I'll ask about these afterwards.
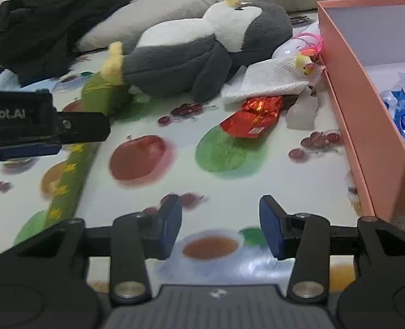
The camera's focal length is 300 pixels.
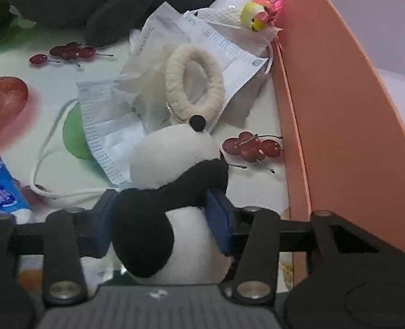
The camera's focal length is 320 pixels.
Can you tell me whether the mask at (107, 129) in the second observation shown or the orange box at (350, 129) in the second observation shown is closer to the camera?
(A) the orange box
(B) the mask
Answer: A
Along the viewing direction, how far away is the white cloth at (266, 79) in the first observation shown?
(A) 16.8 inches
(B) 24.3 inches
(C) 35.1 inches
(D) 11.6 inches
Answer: A
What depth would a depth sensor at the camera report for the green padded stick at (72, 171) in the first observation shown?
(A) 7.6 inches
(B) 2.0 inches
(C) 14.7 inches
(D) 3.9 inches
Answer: C
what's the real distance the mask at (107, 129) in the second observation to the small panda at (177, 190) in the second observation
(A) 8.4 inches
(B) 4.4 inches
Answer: B
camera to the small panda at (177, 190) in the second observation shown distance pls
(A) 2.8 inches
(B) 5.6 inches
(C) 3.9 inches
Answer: B
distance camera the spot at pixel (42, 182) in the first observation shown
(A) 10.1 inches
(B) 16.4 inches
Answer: B
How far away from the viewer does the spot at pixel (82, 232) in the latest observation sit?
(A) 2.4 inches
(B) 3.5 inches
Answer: B
